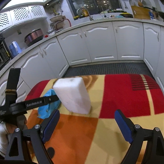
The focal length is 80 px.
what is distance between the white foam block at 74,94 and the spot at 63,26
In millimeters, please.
I'd say 1869 mm.
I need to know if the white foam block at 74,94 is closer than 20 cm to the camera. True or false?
True
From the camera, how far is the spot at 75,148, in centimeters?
About 11.7 cm from the camera.
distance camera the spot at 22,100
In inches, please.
About 24.0 in from the camera.
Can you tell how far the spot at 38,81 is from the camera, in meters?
Maybe 0.835 m.
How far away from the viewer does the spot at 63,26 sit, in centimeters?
That's 140.8 cm.
